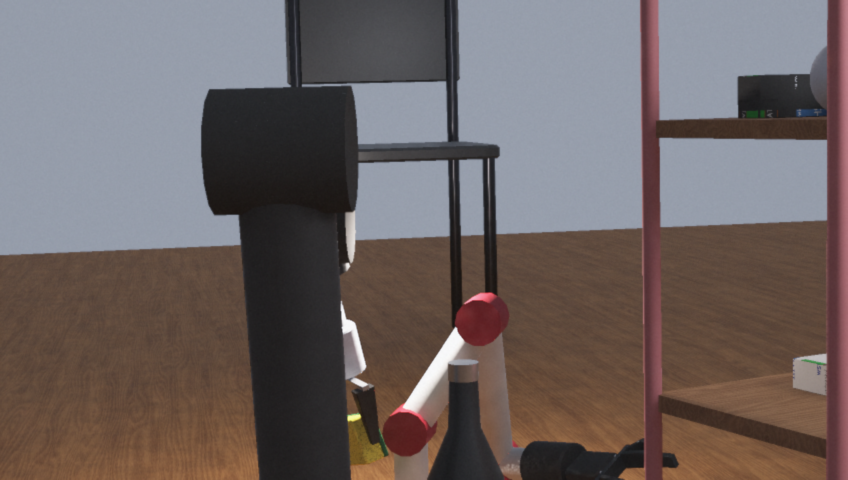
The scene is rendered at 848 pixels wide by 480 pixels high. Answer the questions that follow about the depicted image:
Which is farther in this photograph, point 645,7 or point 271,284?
point 645,7

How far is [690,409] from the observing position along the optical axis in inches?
50.27

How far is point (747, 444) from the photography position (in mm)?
2230

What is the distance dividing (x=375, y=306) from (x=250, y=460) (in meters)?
1.685

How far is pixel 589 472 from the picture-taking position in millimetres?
1773

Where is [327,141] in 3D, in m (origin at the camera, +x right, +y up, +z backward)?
(-0.077, 0.079, -1.119)

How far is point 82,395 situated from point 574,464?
1282mm

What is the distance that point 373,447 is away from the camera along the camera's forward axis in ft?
5.461

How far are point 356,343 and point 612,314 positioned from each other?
204.8 centimetres

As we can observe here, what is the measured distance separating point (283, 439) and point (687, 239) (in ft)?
14.640

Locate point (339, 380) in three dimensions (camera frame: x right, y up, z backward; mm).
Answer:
(-73, -122, -1219)

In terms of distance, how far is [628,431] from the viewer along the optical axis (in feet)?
7.672

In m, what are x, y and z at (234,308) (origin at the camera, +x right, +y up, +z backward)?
(-0.528, -0.191, -3.910)

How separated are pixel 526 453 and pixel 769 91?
29.81 inches

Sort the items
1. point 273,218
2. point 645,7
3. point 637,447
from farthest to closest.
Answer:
point 637,447, point 645,7, point 273,218

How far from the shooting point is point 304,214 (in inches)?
45.41

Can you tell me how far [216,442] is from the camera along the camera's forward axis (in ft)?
7.657

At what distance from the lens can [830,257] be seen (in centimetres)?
110.1

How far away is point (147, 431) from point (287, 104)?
1416mm

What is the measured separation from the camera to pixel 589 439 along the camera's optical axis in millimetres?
2290

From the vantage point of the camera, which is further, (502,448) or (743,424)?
(502,448)

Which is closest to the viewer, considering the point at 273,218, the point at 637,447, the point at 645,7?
the point at 273,218
